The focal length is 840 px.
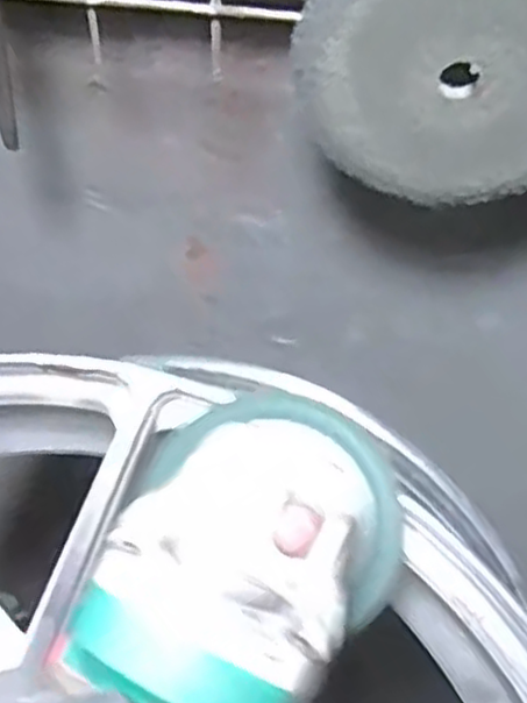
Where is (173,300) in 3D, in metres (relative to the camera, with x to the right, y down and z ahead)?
(-0.063, -0.033, 0.579)

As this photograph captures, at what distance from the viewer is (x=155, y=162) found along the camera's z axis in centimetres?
49.3

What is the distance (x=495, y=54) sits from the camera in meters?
0.351

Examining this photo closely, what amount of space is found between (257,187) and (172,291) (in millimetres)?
112

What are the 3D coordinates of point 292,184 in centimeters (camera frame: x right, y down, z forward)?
(1.4, -9.0, 48.3)

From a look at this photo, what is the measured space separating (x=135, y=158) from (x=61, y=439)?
0.605 feet

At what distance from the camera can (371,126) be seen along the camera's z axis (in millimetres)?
380

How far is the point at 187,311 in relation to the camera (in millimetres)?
584

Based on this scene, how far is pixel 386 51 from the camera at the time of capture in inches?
13.94

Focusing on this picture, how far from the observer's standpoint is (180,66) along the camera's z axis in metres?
0.443

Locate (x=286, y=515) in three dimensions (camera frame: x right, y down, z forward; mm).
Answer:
(6, 48, 239)

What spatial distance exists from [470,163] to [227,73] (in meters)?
0.132

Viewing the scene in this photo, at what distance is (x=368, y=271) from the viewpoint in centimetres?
53.0

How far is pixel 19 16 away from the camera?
0.416 meters

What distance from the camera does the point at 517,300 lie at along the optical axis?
0.533 metres
